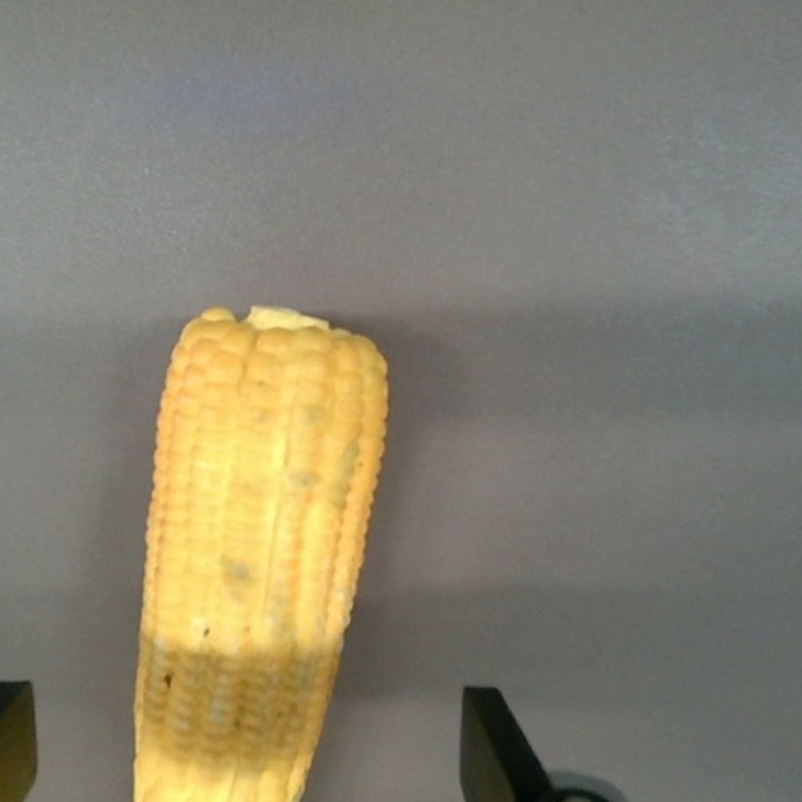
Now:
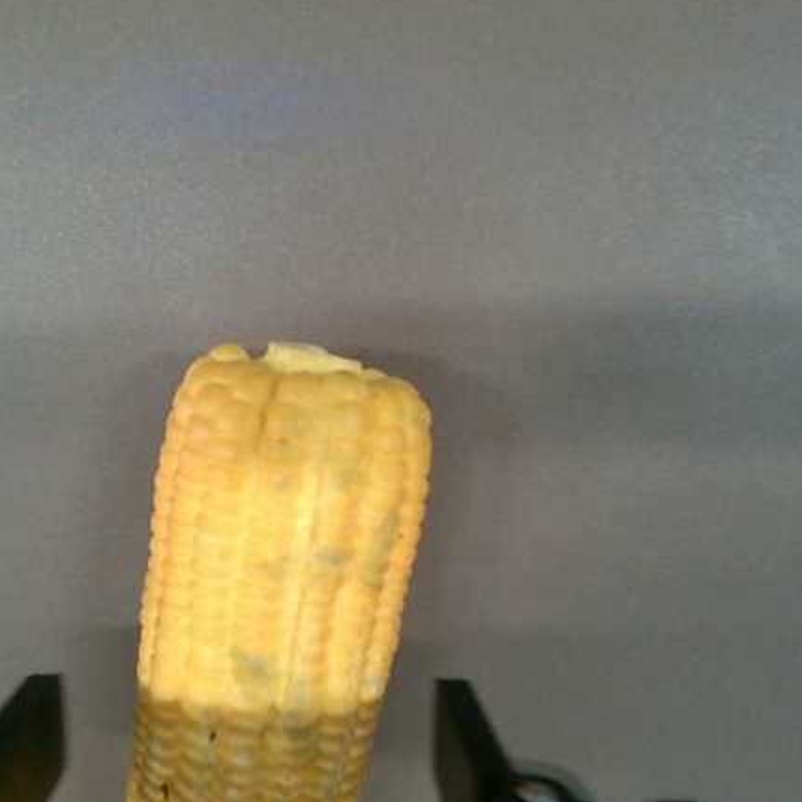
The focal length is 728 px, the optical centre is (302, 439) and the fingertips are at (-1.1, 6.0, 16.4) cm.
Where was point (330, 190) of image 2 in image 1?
[304, 176]
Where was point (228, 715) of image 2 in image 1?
[219, 613]
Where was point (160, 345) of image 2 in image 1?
[160, 311]
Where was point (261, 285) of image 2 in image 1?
[246, 259]
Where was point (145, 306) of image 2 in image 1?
[147, 278]
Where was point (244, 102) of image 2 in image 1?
[230, 100]
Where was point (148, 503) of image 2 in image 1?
[152, 443]
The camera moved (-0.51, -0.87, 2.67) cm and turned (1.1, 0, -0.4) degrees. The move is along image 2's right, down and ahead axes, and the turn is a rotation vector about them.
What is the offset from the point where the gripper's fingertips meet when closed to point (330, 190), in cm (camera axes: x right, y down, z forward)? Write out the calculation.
In image 1: (304, 176)
Lens distortion: small
With the camera's turn undone = (304, 176) rotated by (-1.1, 0, 0.4) degrees = (306, 192)
Parallax in x = 306 - 330 = -24 px
Pixels from centre = 306 - 302 = 4 px
Depth = (focal length × move right - pixels from centre × move ahead) / parallax = (728 × (-0.51) - 4 × 2.67) / (-24) = (-371.28 - 10.68) / (-24) = -381.96 / (-24) = 15.9 cm
Right of the camera = (x - centre x) × depth / focal length = (330 - 302) × 15.9 / 728 = 0.6 cm
Down from the camera = (y - centre y) × depth / focal length = (190 - 439) × 15.9 / 728 = -5.4 cm
From the fingertips = (right, down, depth) - fingertips = (0.6, -5.4, 15.9) - (-1.1, 6.0, 16.4) = (1.7, -11.4, -0.5) cm
Between the fingers? no
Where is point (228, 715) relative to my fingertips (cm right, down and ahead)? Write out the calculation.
In image 1: (219, 613)
Lens distortion: small
With the camera's turn undone = (219, 613) rotated by (-1.1, 0, 0.4) degrees = (217, 627)
Parallax in y = 627 - 715 = -88 px
Pixels from centre = 627 - 439 = 188 px
Depth = (focal length × move down - pixels from centre × move ahead) / parallax = (728 × (-0.87) - 188 × 2.67) / (-88) = (-633.36 - 501.96) / (-88) = -1135.32 / (-88) = 12.9 cm
Right of the camera = (x - centre x) × depth / focal length = (228 - 302) × 12.9 / 728 = -1.3 cm
Down from the camera = (y - centre y) × depth / focal length = (715 - 439) × 12.9 / 728 = 4.9 cm
From the fingertips = (right, down, depth) - fingertips = (-1.3, 4.9, 12.9) - (-1.1, 6.0, 16.4) = (-0.2, -1.1, -3.5) cm
Between the fingers? maybe
